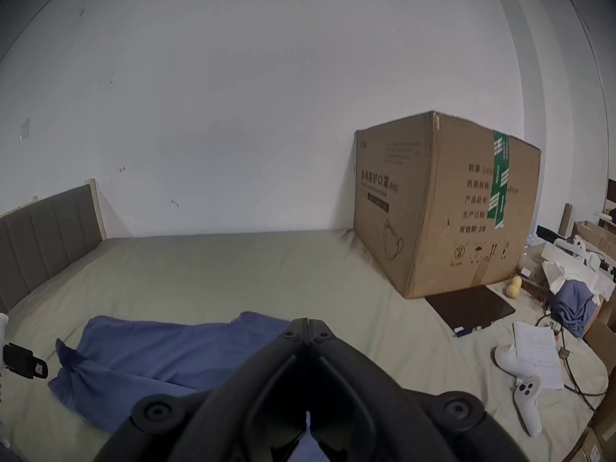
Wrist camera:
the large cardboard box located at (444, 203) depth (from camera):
454 millimeters.
